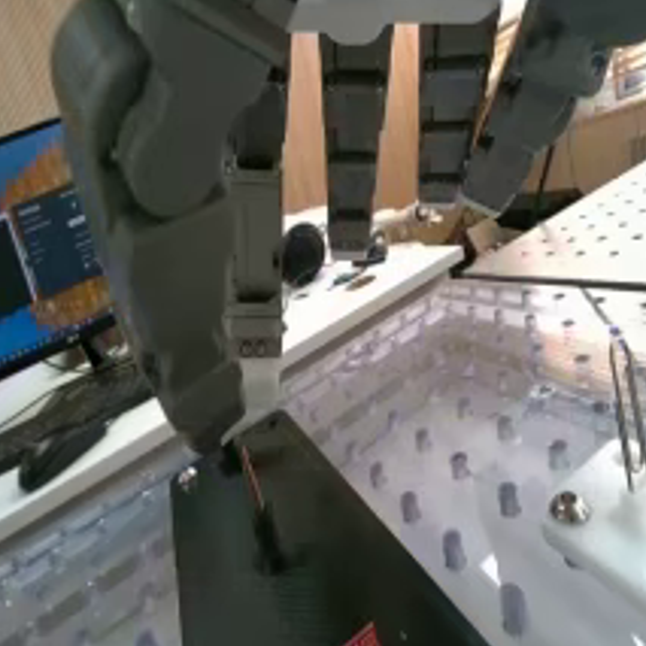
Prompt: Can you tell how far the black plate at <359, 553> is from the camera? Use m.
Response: 0.13 m

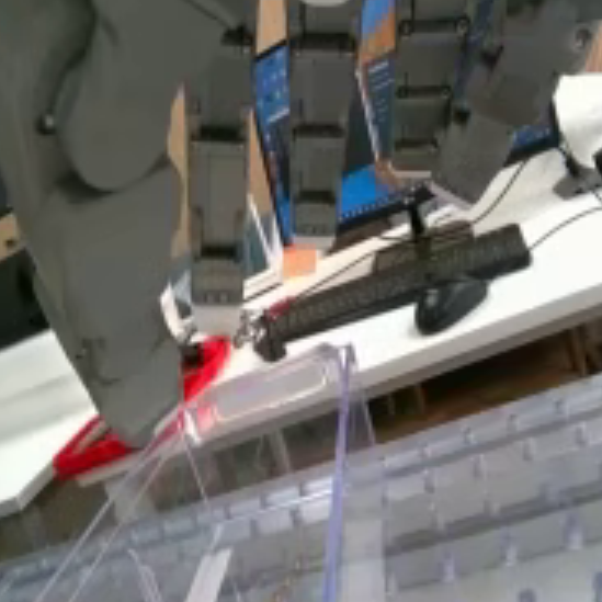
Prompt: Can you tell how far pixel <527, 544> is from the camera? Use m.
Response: 0.18 m

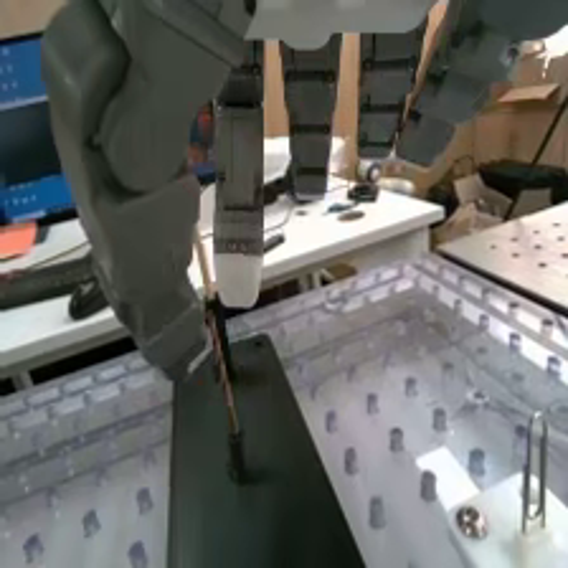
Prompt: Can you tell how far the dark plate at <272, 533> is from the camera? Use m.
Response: 0.13 m

